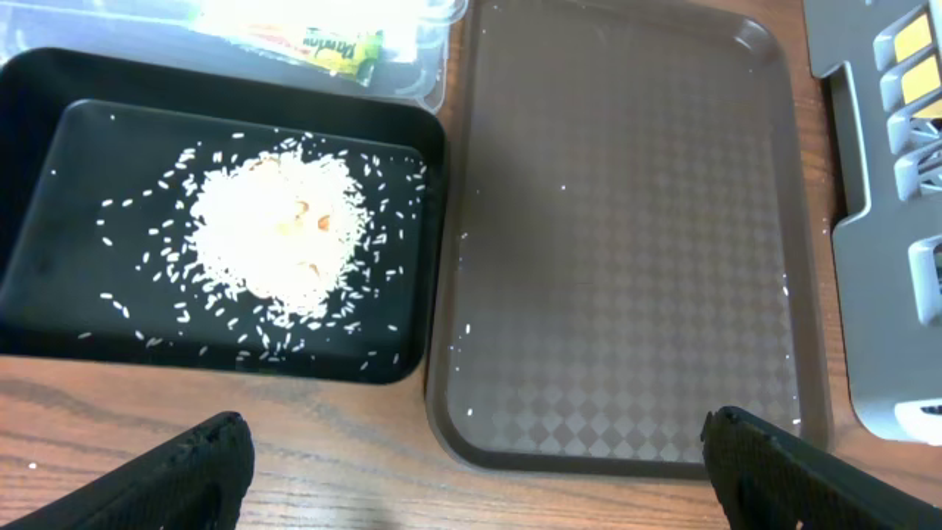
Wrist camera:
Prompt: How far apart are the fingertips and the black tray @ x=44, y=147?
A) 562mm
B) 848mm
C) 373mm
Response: C

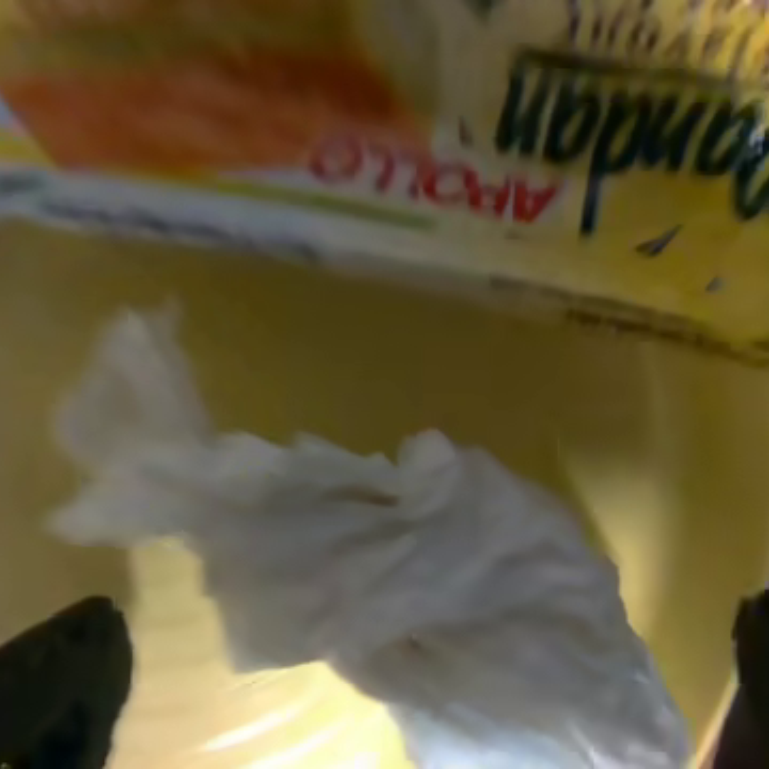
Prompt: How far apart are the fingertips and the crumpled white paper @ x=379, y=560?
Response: 18mm.

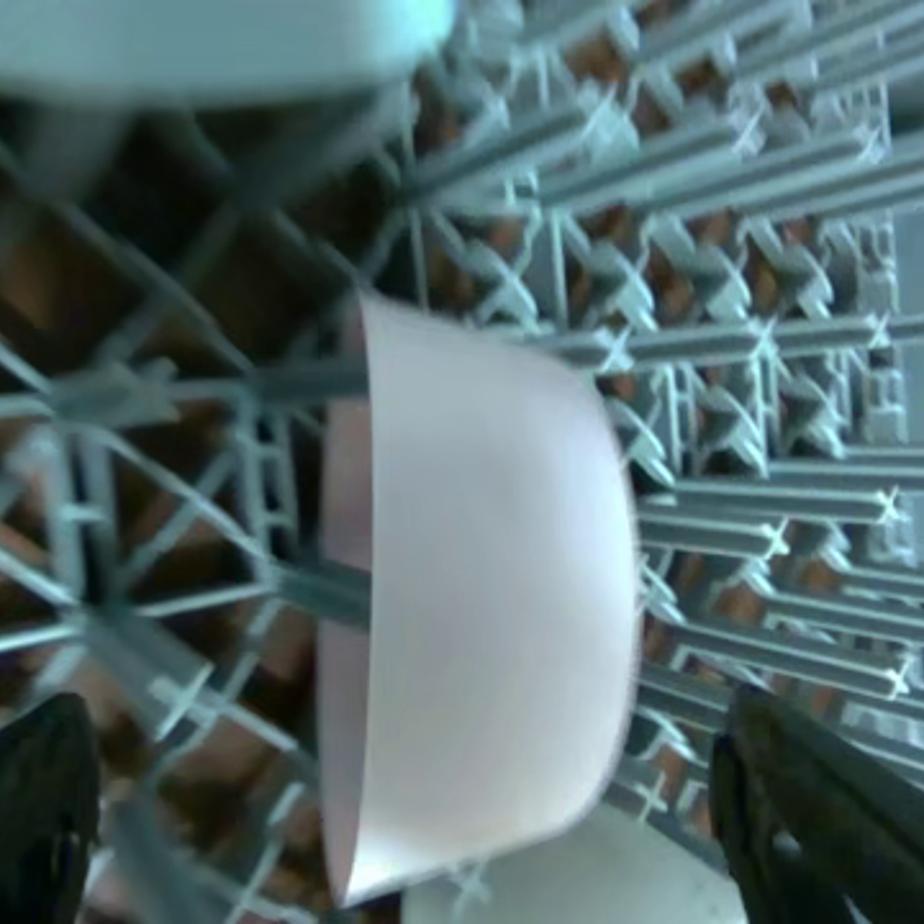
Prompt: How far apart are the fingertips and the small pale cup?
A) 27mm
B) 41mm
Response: B

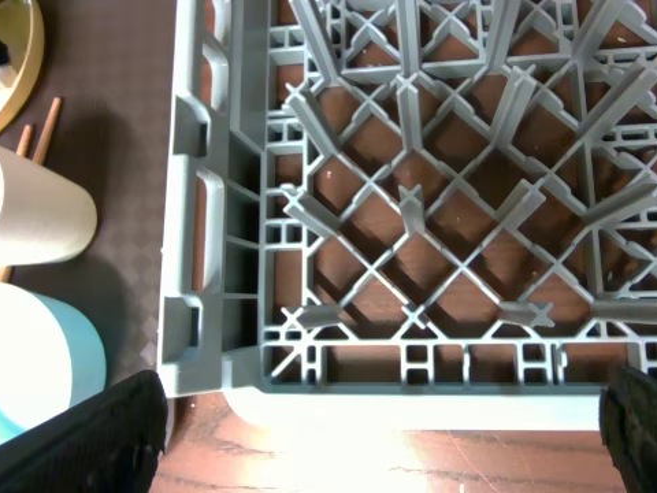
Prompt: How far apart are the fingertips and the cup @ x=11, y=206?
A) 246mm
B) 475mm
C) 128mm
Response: A

